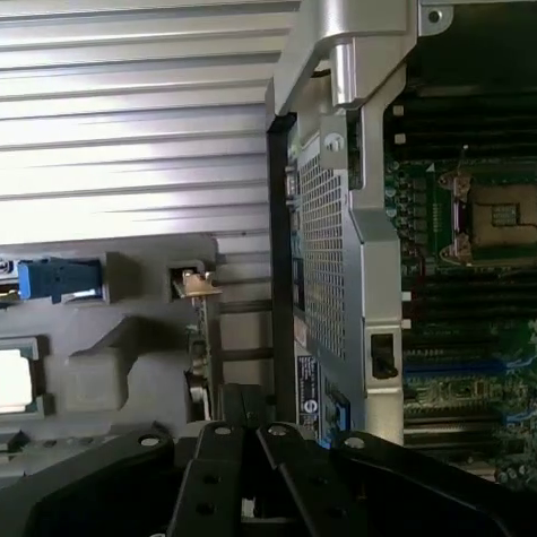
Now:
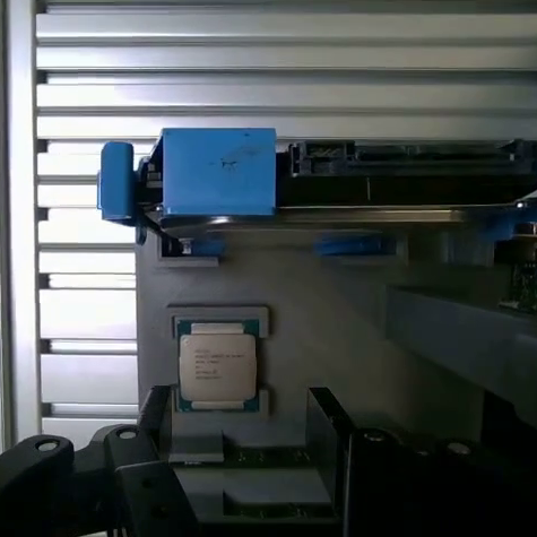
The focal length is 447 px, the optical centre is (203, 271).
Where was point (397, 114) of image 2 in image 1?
[128, 192]
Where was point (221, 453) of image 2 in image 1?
[5, 444]
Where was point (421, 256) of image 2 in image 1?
[148, 293]
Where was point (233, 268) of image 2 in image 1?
[16, 311]
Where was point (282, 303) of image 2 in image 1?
[52, 333]
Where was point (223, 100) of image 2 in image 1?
[4, 191]
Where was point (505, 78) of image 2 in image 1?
[203, 162]
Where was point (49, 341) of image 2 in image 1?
out of view
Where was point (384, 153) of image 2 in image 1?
out of view
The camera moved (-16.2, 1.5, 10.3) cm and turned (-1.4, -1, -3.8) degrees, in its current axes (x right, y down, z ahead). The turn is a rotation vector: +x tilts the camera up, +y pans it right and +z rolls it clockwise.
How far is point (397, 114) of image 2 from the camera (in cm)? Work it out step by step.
Same point in image 1: (128, 192)
Lens distortion: small
Without the rotation = (128, 192) rotated by (1.4, 1, 3.8) degrees = (141, 176)
Shift in x = 141 - 397 = -256 px
Pixels from centre = 141 - 203 = -62 px
Depth = (focal length * move right - pixels from centre * move ahead) / shift = (447 * (-16.2) - (-62) * 10.3) / (-256) = (-7241.4 - (-638.6)) / (-256) = -6602.8 / (-256) = 25.8 cm
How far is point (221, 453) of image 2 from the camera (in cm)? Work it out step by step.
Same point in image 1: (5, 444)
Lens distortion: small
Without the rotation = (5, 444) rotated by (1.4, 1, 3.8) degrees = (5, 417)
Shift in x = 5 - 221 = -216 px
Pixels from centre = 5 - 203 = -198 px
Depth = (focal length * move right - pixels from centre * move ahead) / shift = (447 * (-16.2) - (-198) * 10.3) / (-216) = (-7241.4 - (-2039.4)) / (-216) = -5202 / (-216) = 24.1 cm
